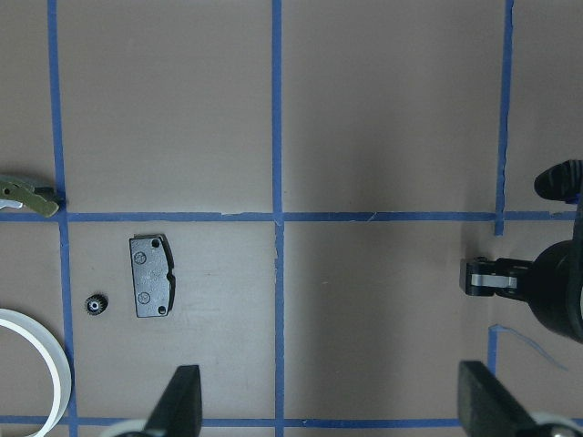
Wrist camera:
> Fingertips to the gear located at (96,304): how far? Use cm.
approximately 39.1 cm
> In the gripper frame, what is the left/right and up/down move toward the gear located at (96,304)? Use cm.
left by 23.6 cm, down by 7.2 cm
